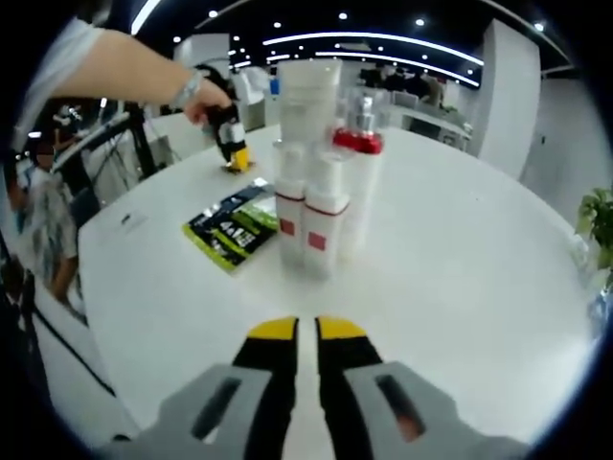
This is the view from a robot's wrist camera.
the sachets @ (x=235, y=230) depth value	9.5 inches
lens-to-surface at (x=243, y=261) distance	8.2 inches
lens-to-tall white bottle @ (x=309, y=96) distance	5.3 inches
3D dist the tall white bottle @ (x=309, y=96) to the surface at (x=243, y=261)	6.8 inches
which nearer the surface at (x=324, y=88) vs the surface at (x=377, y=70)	The surface at (x=324, y=88)
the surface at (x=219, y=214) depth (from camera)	10.5 inches
